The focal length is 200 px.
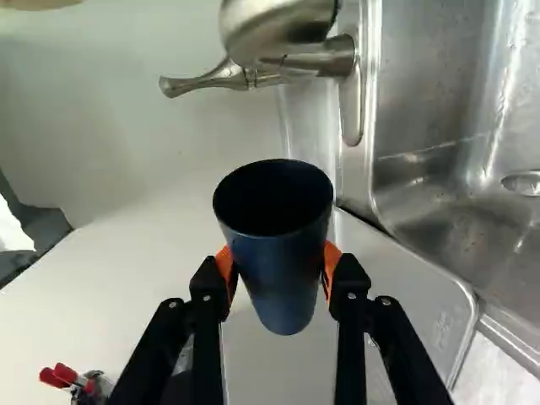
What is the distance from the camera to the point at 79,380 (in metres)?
0.397

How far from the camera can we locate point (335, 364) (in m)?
0.341

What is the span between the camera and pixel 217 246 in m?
0.474

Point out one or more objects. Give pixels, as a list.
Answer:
- cup (283, 275)

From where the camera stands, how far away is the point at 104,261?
1.326 ft

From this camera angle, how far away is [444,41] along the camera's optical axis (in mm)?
271

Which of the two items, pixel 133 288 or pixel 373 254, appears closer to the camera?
pixel 373 254

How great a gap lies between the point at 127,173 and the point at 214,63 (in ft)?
0.811

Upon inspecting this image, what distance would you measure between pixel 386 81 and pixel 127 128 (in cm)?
41.4

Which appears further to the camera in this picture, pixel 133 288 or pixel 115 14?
pixel 133 288

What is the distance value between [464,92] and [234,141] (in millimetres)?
391

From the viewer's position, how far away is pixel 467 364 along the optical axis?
0.823 ft

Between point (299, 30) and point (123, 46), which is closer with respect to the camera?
point (299, 30)

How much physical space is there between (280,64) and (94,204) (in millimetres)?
395

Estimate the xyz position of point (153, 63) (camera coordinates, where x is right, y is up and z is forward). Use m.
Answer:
(-0.198, 0.235, 0.316)

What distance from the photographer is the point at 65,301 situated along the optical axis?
40.5 cm

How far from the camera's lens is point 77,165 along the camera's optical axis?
0.334 meters

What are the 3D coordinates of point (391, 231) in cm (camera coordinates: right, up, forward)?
(18.1, -3.3, 31.8)
